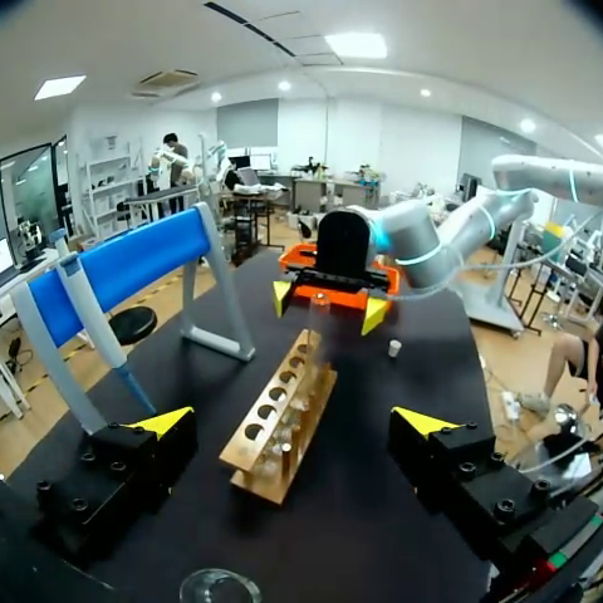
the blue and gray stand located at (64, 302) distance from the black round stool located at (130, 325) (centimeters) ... 116.3
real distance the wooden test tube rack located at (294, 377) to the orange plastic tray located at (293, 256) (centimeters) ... 44.0
